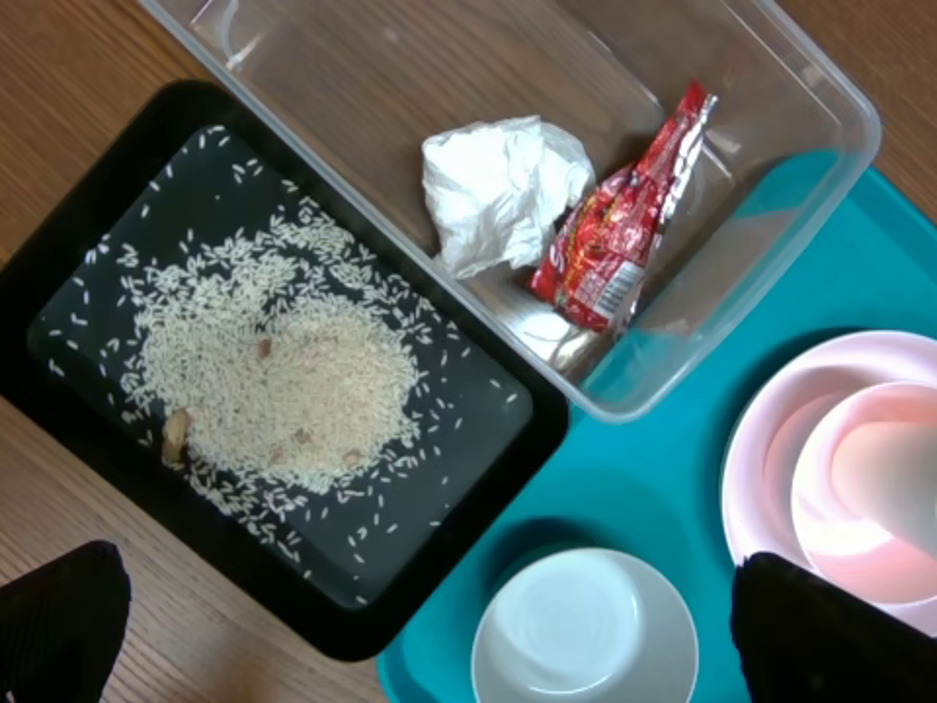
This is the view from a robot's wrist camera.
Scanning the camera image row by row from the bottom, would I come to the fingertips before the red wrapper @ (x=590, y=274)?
Yes.
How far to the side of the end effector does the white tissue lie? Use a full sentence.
To line the gripper up with the white tissue, it needs to move 35 mm to the right.
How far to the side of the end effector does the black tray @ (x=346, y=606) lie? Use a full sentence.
To line the gripper up with the black tray, it needs to move 51 mm to the left.
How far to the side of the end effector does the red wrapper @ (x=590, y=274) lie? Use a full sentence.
To line the gripper up with the red wrapper, it needs to move 80 mm to the right.
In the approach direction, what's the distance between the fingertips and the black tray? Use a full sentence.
The forward distance from the fingertips along the gripper's pointing direction to the black tray is 193 mm.
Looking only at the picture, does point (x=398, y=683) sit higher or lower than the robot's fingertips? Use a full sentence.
In the picture, point (x=398, y=683) appears lower than the robot's fingertips.
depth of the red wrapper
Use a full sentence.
The red wrapper has a depth from the camera of 328 mm.
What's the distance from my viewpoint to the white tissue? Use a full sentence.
In this image, the depth of the white tissue is roughly 310 mm.
